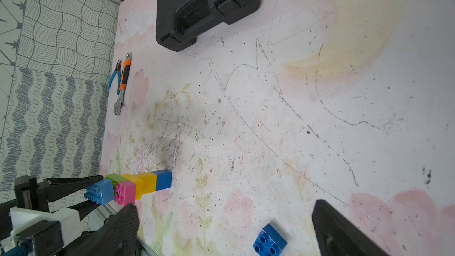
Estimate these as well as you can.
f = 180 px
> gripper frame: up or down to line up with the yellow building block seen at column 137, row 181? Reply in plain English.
In gripper coordinates, pointing straight at the yellow building block seen at column 137, row 181 requires the gripper to move down.
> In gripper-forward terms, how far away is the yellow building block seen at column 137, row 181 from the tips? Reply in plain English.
Along the tool axis, the yellow building block seen at column 137, row 181 sits beyond the tool tip by 18.7 centimeters.
